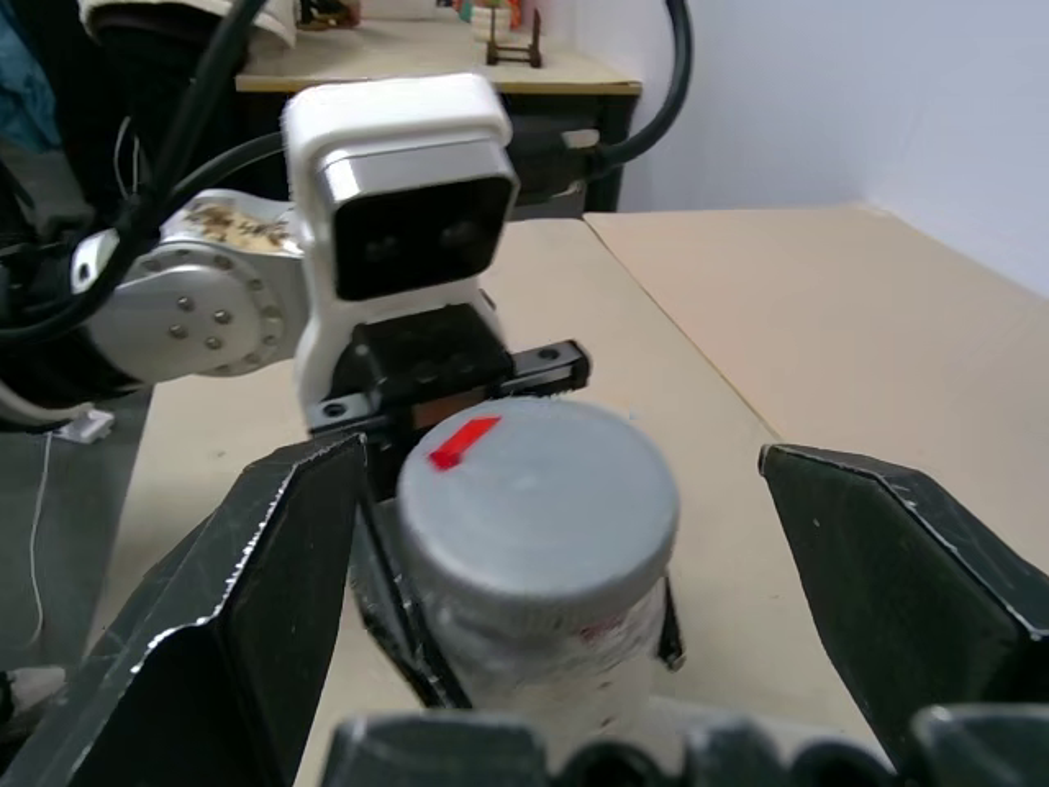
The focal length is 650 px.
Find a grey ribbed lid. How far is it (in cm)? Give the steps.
Pixel: (548, 532)
Edges: (400, 515), (677, 515)
Size in the image = 677 - 400 = 277 px
Real size ≈ 4.6 cm
Distance from the camera = focal length * real size / size in the image = 650 * 4.6 / 277 = 10.8 cm
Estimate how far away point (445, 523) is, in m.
0.105
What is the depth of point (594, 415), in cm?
12.6
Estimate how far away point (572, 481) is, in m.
0.113
